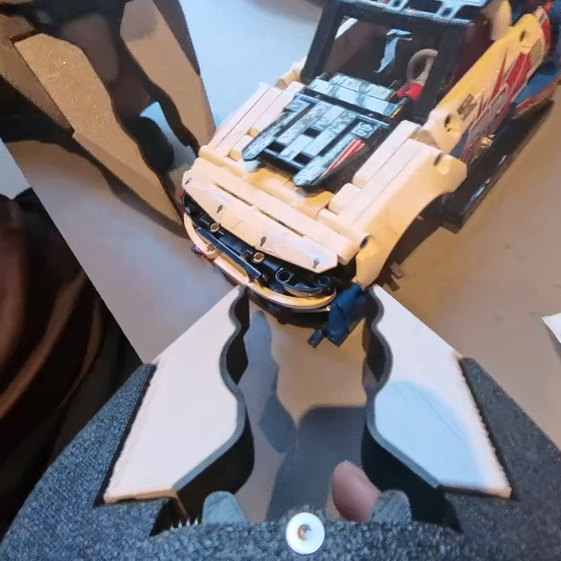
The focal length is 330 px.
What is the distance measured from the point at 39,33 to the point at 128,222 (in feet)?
0.33

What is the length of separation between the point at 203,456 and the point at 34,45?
0.685 ft

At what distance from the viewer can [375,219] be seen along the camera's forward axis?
0.13 metres

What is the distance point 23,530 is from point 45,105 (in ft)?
0.62

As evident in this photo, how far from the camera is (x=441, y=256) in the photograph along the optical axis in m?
0.17

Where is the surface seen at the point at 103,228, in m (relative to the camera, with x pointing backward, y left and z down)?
(-0.253, 0.123, -0.034)

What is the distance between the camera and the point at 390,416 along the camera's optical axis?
0.07 meters

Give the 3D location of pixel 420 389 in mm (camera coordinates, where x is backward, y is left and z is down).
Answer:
(-78, -36, 28)

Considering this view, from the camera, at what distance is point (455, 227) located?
17.5 centimetres

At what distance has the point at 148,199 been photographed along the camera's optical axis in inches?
7.87

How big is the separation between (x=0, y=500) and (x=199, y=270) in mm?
238

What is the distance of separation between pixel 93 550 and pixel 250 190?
0.14m

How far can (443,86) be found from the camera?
0.487 ft

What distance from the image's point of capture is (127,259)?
23.1cm

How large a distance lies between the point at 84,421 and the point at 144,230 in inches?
6.83

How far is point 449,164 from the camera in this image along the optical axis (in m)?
0.14

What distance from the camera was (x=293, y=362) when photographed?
0.16 meters

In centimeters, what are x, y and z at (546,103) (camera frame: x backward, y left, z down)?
(-19.0, -15.3, -10.0)
